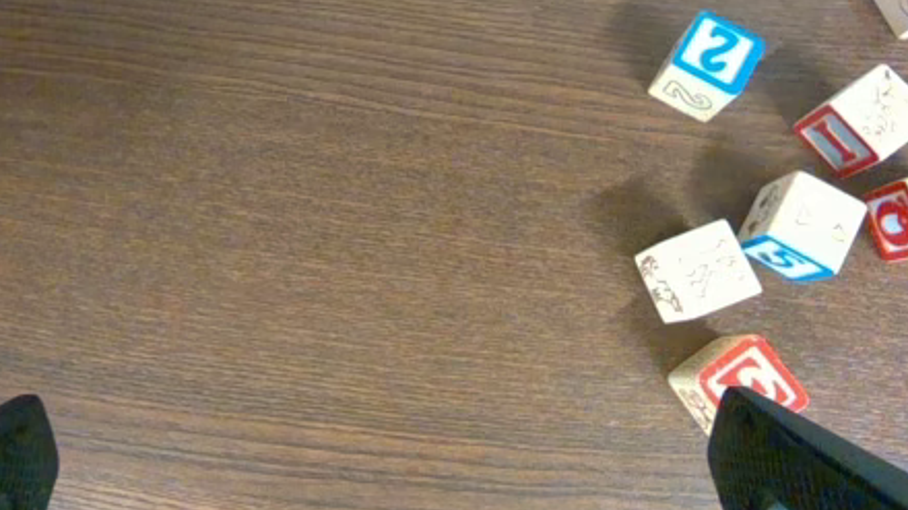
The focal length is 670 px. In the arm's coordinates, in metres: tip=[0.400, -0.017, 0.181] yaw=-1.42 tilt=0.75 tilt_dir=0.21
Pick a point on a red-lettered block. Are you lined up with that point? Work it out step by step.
Red-lettered block: pixel (737, 362)
Spot straight below the gripper: (411, 406)
Offset right in the picture ≈ 0.121 m
Offset up in the picture ≈ 0.016 m
Picture right, in the arm's axes = (cos(yaw), sin(yaw)) = (cos(-1.42), sin(-1.42)) = (0.150, -0.989)
Picture up, in the arm's axes = (-sin(yaw), cos(yaw)) = (0.989, 0.150)
Move = offset right · picture right + offset up · picture up = 0.121 · (0.150, -0.989) + 0.016 · (0.989, 0.150) = (0.034, -0.117) m
New position = tip + move = (0.400, -0.017) + (0.034, -0.117) = (0.434, -0.134) m
Length of the move = √(0.034² + (-0.117)²) = 0.122 m
Lined up (within 0.02 m)? 0.122 ≥ 0.02, so no
